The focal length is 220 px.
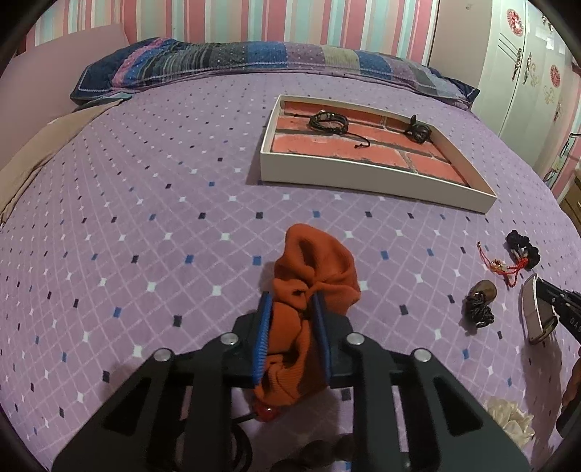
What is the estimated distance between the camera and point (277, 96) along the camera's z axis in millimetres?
448

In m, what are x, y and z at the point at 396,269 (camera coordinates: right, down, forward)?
(0.087, 0.025, 0.169)

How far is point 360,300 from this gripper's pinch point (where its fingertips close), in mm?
54

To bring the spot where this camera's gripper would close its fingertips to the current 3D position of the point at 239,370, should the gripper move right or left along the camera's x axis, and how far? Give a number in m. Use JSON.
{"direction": "left", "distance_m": 0.017}

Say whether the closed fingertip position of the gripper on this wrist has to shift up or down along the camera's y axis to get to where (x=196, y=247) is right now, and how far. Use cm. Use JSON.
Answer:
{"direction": "up", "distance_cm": 2.7}

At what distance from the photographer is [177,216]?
0.191 m

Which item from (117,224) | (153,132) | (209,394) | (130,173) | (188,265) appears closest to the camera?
(209,394)

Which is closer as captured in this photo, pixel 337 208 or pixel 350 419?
pixel 350 419

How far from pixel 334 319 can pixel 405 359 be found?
0.035 metres

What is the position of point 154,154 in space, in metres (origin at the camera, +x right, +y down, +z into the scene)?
(-0.202, -0.124, 0.271)

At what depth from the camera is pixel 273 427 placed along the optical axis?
0.304 feet

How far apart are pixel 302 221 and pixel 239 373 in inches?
5.93

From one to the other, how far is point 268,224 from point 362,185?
110 mm

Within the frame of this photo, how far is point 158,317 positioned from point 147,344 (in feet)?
0.069

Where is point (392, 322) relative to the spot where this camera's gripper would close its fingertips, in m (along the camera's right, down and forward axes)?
(0.072, 0.025, 0.009)

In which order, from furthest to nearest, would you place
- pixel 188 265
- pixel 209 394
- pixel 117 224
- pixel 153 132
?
pixel 153 132 > pixel 117 224 > pixel 188 265 > pixel 209 394

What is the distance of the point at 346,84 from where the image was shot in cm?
65.3

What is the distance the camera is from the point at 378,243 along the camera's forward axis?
18.7 centimetres

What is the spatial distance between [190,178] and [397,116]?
15.54 inches

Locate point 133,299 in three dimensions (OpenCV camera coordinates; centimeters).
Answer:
(-11.8, 4.6, 13.2)

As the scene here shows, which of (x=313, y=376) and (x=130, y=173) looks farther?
(x=130, y=173)

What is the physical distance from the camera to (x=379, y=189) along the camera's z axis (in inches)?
8.98

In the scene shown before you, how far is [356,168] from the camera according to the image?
0.691 ft

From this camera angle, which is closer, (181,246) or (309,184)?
(181,246)

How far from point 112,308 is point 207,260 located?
0.295 ft

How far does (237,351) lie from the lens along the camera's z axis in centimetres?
7.1

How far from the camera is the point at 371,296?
15.3 centimetres
